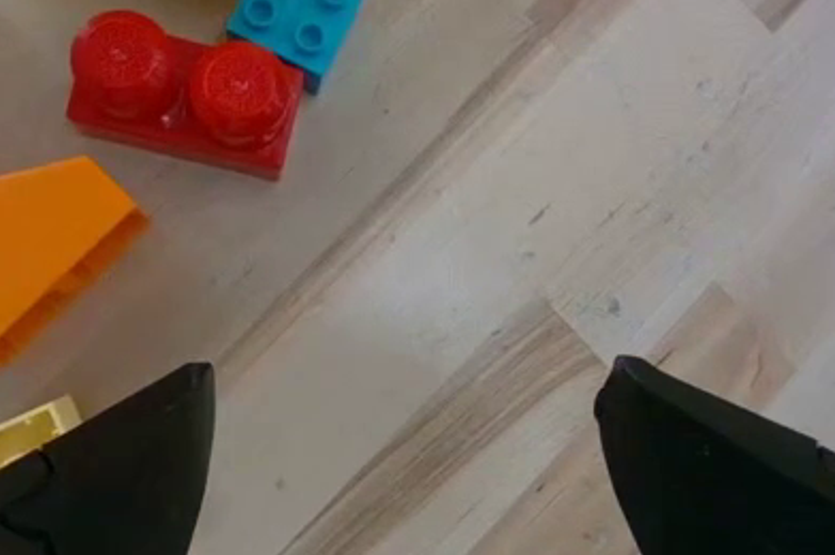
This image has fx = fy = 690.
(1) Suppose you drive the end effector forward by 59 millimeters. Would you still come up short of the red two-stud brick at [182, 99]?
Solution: Yes
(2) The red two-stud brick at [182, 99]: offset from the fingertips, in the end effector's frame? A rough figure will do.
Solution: Left 5 centimeters, up 3 centimeters, forward 10 centimeters
